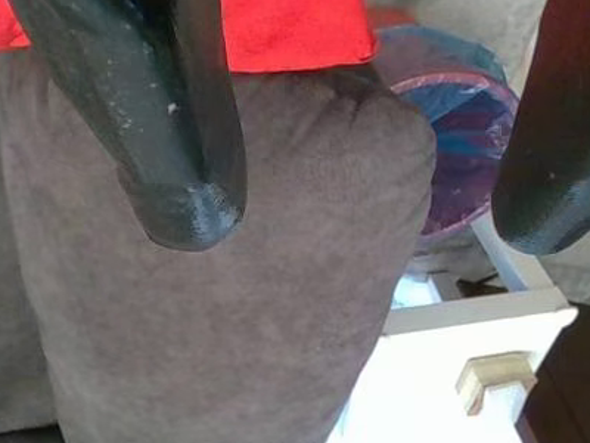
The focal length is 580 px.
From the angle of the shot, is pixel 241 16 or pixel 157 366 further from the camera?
pixel 157 366

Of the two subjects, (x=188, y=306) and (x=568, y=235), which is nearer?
(x=568, y=235)

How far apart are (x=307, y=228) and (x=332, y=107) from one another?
0.225 feet

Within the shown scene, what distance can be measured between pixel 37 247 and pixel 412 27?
19.36 inches

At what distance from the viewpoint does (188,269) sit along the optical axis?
0.342 m

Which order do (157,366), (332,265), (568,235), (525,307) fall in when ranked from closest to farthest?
(568,235) → (332,265) → (157,366) → (525,307)

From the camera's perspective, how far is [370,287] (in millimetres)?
380

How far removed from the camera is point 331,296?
0.370 meters

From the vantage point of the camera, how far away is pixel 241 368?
1.334ft

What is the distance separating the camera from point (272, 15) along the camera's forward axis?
0.302 m

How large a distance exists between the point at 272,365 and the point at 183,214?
13.34 inches

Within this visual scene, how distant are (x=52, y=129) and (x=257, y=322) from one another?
166mm

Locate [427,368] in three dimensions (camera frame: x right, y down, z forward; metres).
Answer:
(0.208, 0.231, 0.896)

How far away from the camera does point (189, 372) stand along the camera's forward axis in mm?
413

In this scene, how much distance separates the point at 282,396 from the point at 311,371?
0.035m

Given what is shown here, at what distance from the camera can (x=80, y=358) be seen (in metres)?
0.446

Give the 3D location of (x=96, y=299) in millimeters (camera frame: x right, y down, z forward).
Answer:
(-128, 51, 380)

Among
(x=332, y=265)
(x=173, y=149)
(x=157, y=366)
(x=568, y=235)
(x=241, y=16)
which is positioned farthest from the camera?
(x=157, y=366)

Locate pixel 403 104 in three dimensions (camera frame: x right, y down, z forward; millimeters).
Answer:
(64, -68, 339)

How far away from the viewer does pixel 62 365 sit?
19.39 inches

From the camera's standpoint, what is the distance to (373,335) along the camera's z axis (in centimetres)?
43.7

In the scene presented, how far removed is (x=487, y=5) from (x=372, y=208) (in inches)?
26.21

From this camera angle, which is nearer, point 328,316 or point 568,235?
point 568,235
